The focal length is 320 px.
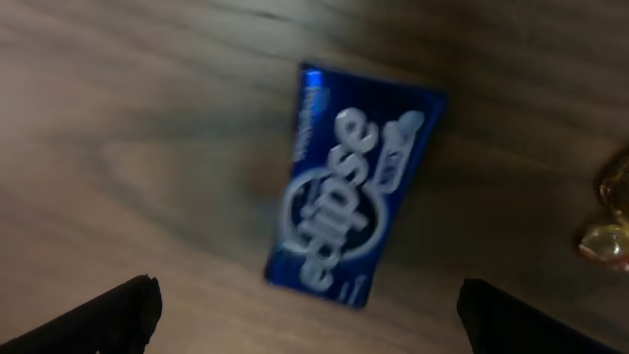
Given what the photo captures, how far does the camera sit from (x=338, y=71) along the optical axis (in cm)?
10.3

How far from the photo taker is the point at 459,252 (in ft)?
0.398

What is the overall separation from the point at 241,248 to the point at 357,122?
0.247 feet

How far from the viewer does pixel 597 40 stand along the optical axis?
90 mm

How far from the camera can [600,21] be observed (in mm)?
88

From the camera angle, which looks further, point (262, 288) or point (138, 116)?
point (262, 288)

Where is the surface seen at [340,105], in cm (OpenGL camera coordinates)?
(0.8, 2.3, -9.8)

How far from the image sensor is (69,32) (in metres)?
0.114

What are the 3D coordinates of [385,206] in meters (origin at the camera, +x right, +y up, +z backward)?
(0.024, -0.008, -0.106)

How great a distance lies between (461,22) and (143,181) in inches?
5.05

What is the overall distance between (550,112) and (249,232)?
0.114 m

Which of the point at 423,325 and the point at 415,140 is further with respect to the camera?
the point at 423,325

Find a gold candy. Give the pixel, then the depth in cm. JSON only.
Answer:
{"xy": [606, 240], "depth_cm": 10.8}

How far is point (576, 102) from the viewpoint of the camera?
96mm

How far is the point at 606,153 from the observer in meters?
0.100

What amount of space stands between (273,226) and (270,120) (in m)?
0.044

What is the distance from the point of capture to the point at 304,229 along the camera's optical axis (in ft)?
0.373

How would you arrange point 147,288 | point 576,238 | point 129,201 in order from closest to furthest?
point 147,288, point 576,238, point 129,201
